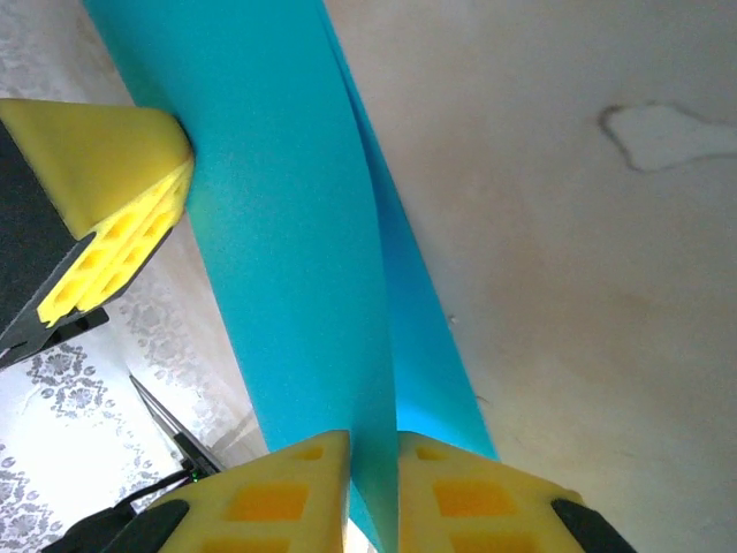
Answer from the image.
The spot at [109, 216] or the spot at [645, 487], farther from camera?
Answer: I think the spot at [109, 216].
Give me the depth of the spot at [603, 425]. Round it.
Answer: Looks like 7 centimeters.
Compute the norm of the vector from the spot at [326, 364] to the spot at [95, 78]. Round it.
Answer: Around 14 centimeters, point to point.
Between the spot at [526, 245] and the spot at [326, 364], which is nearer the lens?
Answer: It looks like the spot at [526, 245] is nearer.
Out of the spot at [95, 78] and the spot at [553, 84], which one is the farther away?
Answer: The spot at [95, 78], I'd say.
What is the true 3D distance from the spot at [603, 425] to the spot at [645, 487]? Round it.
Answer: The distance is about 1 centimeter.
